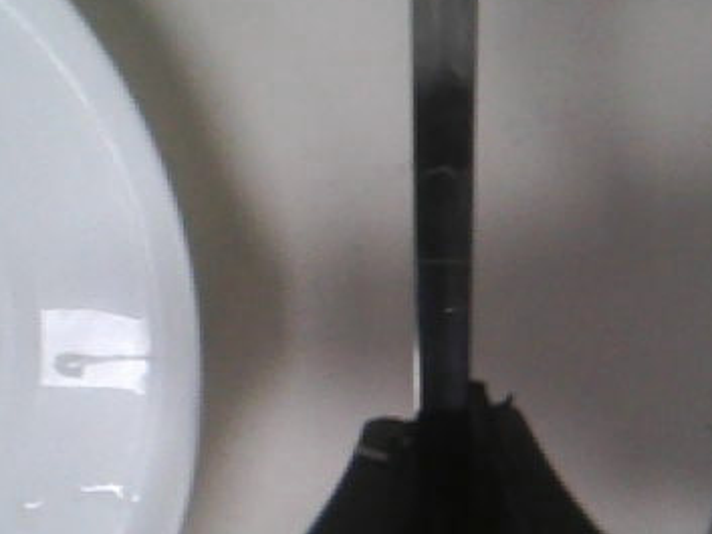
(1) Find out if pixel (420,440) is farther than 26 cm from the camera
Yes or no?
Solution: No
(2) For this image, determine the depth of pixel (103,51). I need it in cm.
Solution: 16.2 cm
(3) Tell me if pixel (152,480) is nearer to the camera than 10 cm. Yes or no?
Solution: No
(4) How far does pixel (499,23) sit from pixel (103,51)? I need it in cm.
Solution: 6.5 cm
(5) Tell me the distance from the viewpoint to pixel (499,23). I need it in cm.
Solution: 16.8 cm
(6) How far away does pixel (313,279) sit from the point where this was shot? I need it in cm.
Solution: 17.6 cm
